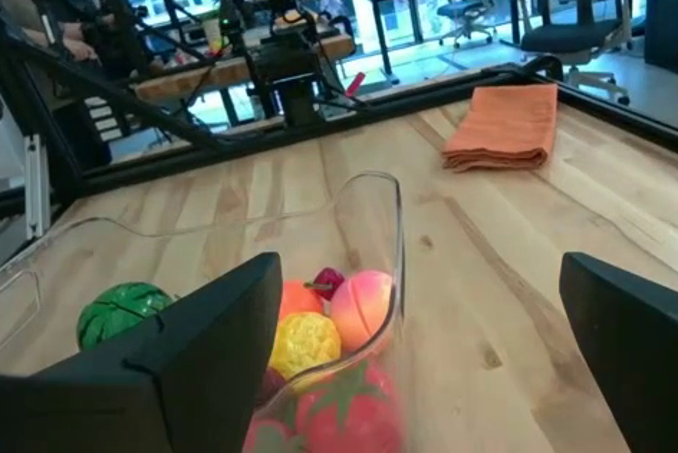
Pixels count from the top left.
Q: Need to know: does aligning with the peach-coloured fruit at <358, 309> require a leftward move of the jaws? (Y/N)
A: Y
Q: In the robot's wrist image, does the tool tip move up or down to aim at the peach-coloured fruit at <358, 309>?
A: down
Q: The peach-coloured fruit at <358, 309>: how far in front of the fingers, along the direction the hand points?
A: 15.0 cm
Q: In the left-right direction, how far is the lemon from the fingers?
A: 5.8 cm to the left
Q: Tell me whether the jaws would still fall short of the lemon once pushed 20 cm along their axis. (Y/N)
A: N
Q: How far is the lemon from the tool's pointing line, up or down, in the wrist camera image?
A: 11.8 cm down
